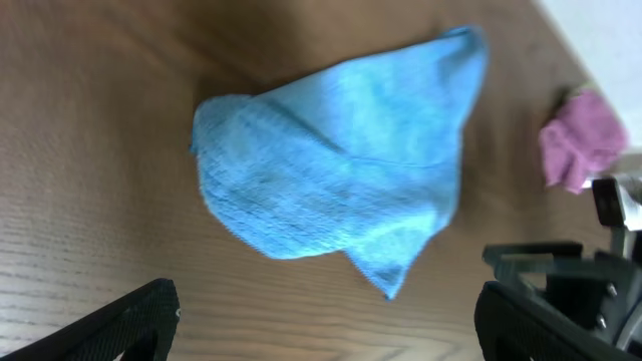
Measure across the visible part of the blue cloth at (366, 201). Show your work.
Real span ≈ 21.1 cm
Endpoints: (329, 69), (394, 296)
Apparent span = √((394 − 329)² + (296 − 69)²) = 236 px
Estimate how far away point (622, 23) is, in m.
0.562
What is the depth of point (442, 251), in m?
0.379
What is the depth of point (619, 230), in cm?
24.1
